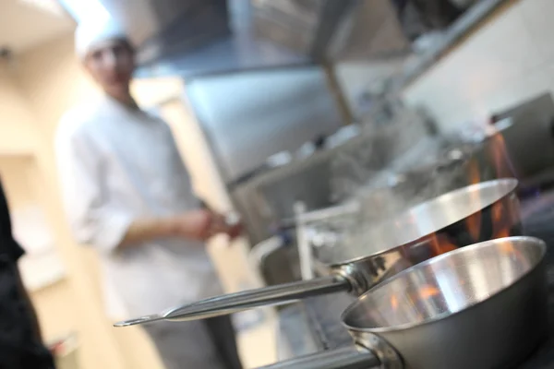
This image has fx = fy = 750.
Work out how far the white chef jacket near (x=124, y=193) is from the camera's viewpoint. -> approximately 9.1 feet
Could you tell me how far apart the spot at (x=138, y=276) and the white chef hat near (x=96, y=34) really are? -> approximately 3.0 feet
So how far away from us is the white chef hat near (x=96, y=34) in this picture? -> approximately 9.1 feet
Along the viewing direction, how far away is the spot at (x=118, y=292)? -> approximately 9.1 feet
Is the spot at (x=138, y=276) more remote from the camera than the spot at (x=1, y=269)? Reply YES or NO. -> YES
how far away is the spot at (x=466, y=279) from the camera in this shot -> approximately 5.0 feet
